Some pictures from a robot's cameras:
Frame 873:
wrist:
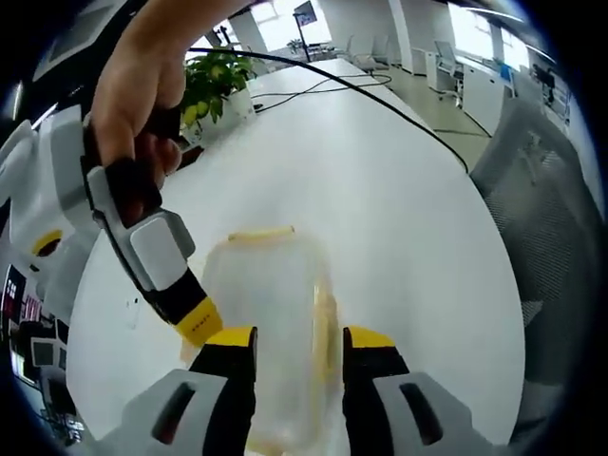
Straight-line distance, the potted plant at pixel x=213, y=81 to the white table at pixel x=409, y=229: 592 millimetres.
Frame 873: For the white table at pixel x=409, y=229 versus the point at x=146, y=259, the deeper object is the white table at pixel x=409, y=229.
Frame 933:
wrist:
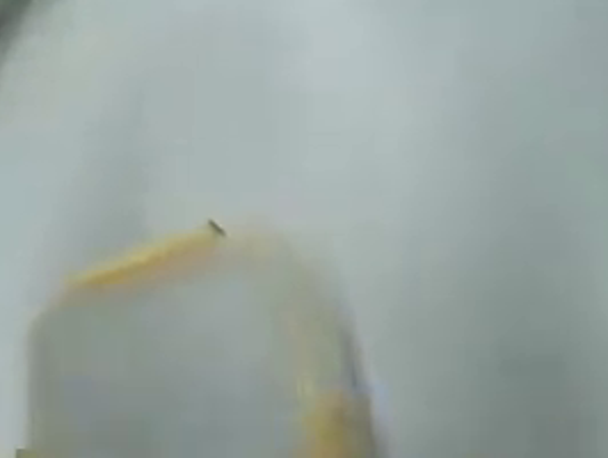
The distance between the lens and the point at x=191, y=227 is 240 millimetres.
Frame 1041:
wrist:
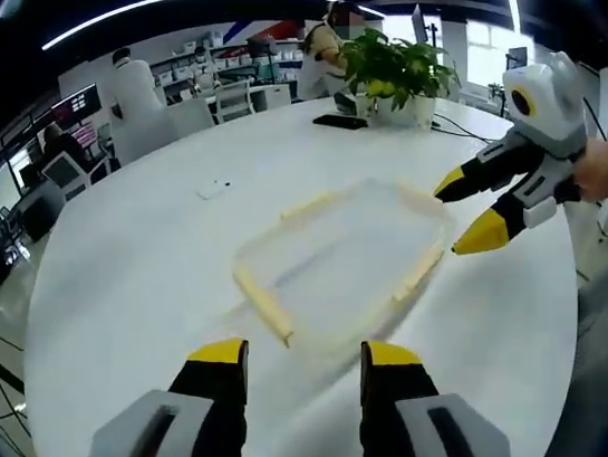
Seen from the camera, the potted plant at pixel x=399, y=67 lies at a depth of 509 millimetres.
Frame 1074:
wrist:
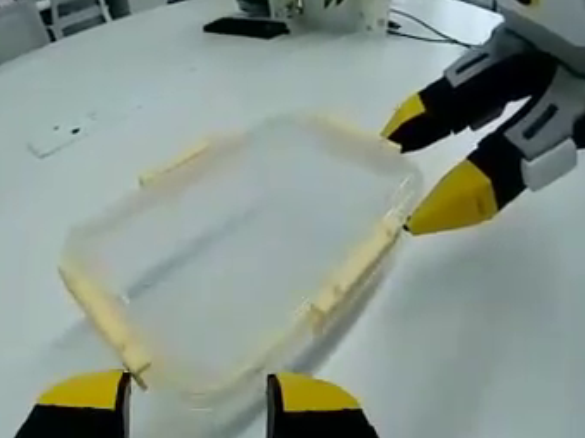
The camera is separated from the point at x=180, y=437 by 147 millimetres.
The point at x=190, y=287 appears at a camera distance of 206 millimetres.
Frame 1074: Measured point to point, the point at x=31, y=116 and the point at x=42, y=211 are 240 millimetres apart.
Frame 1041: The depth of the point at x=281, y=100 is 3098 millimetres.
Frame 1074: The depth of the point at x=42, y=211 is 253 millimetres.
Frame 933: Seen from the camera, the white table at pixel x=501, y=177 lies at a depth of 194 millimetres.
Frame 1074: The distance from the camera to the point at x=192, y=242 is 234 millimetres.
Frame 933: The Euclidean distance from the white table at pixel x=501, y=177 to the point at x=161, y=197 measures 173 millimetres.
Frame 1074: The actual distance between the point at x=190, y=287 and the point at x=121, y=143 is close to 205 millimetres.
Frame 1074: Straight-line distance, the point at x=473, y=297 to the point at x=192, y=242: 193 millimetres.
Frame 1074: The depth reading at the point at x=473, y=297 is 220 millimetres.
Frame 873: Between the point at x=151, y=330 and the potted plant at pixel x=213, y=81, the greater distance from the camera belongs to the potted plant at pixel x=213, y=81.
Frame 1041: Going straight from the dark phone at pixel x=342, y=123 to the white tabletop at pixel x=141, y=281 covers 649 millimetres.
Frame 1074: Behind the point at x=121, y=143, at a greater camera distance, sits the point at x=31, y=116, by 58 millimetres.
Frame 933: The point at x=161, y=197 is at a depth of 256 millimetres.
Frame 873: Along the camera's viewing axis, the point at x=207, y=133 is 543 millimetres out.
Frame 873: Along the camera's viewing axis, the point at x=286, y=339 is 182 millimetres out.
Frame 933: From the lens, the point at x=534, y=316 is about 167 millimetres away.
